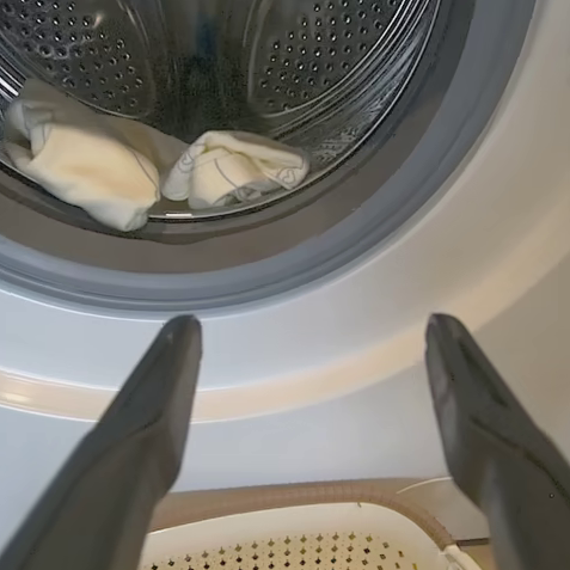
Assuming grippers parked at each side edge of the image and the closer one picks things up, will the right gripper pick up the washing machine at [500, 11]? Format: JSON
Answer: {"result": "yes"}
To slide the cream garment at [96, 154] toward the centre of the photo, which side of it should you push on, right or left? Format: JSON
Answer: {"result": "left"}
